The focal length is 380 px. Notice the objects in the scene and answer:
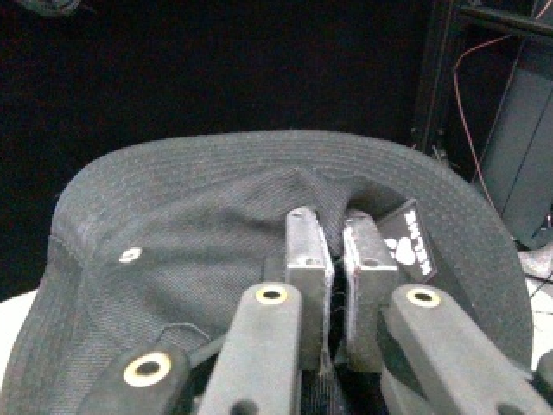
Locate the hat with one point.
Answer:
(180, 260)

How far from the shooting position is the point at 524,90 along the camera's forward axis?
106.7 cm

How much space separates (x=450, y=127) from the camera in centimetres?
132.4

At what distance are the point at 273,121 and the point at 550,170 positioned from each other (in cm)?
84.3

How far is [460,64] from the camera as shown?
3.920 feet

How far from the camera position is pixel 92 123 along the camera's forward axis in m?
0.928

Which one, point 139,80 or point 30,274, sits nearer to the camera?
point 139,80

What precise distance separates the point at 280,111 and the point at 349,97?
9.91 inches

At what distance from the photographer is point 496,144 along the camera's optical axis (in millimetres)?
1214

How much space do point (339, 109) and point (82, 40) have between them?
75.2 centimetres

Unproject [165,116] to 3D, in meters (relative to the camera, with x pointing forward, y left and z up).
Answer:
(0.999, 0.293, 0.240)

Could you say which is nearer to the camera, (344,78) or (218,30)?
(218,30)

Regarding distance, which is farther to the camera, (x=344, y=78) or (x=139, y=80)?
(x=344, y=78)

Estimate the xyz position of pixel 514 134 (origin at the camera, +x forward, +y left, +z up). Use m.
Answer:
(1.146, -0.744, 0.230)

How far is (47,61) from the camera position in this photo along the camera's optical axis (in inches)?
32.21

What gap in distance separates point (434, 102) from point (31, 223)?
1.257m

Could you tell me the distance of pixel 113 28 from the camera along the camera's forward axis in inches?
33.15

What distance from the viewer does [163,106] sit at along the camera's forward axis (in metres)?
0.981
